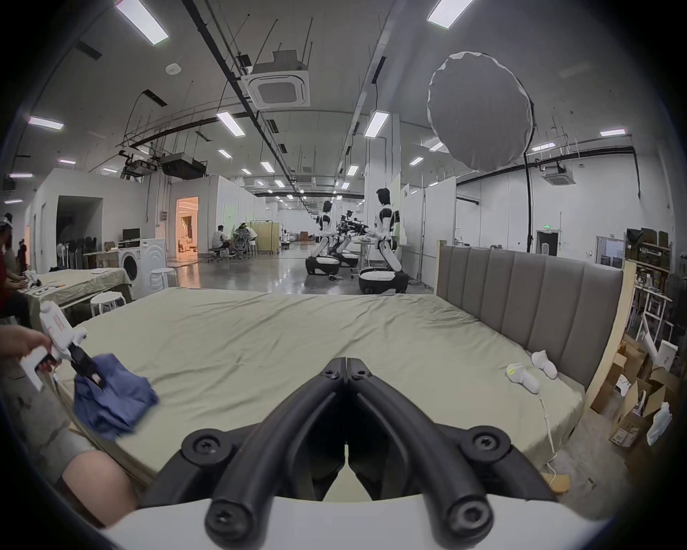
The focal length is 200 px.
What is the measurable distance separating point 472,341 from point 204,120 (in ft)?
20.061

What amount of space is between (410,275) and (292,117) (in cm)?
689.0

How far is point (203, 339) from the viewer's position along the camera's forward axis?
58.5 cm

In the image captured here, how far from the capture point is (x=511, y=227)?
26.752ft

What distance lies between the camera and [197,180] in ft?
19.622

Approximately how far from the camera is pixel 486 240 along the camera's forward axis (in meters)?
10.002

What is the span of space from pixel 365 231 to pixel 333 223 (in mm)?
1951

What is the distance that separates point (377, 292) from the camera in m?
2.833

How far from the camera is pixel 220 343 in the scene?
1.895 feet

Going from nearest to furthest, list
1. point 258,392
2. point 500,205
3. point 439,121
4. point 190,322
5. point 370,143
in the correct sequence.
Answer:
point 258,392 → point 190,322 → point 439,121 → point 370,143 → point 500,205

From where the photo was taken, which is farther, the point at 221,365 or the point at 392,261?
the point at 392,261

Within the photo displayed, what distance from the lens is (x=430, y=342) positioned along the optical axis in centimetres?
67.2

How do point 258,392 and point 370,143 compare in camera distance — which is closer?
point 258,392

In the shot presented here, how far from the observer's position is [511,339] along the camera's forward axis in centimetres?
61.5

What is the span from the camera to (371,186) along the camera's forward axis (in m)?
6.271

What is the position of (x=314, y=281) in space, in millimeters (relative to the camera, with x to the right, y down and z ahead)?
(-560, 119, 3897)

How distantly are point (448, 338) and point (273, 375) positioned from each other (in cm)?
62.3

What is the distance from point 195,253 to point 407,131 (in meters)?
9.604

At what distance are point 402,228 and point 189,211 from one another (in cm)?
796.9

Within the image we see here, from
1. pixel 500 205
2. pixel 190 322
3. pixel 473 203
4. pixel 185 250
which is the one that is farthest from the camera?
pixel 473 203

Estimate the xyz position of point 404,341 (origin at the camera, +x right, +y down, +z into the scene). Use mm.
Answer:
(220, 238, 687)

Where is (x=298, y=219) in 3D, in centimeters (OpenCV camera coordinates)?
(-190.1, -233.2, 824.2)
